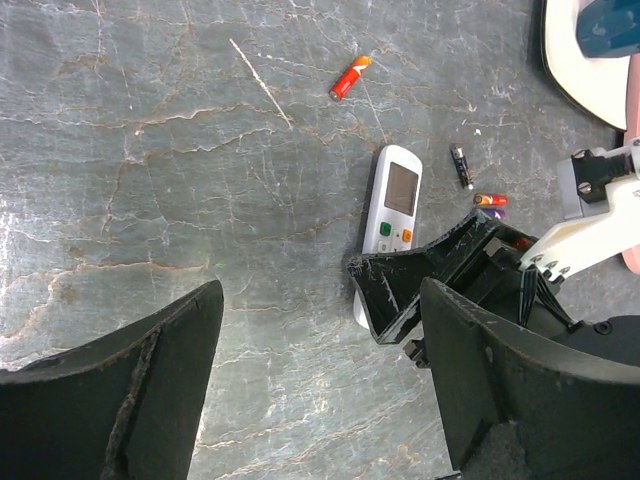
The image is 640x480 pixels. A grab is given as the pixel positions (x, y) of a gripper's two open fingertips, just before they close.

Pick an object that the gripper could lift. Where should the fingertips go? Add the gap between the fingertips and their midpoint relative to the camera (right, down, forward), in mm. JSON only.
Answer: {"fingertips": [[333, 61], [359, 94]], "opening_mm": 32, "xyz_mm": [16, -125, 301]}

